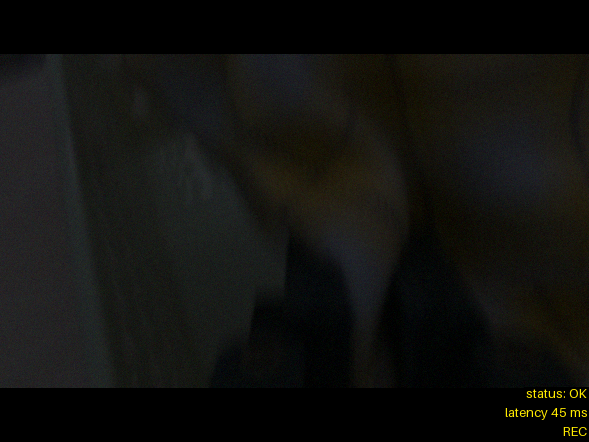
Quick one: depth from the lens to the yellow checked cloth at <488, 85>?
Roughly 8.1 centimeters

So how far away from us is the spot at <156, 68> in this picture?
Roughly 9.2 centimeters

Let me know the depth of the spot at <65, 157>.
Roughly 17.8 centimeters

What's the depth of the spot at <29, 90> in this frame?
Roughly 37.1 centimeters

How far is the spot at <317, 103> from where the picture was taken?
Roughly 7.8 centimeters

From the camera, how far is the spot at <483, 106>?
Roughly 8.3 centimeters

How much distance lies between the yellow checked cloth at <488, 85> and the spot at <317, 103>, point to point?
Roughly 2.6 centimeters

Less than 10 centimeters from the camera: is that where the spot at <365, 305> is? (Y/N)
Y

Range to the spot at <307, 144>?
Roughly 8.0 centimeters

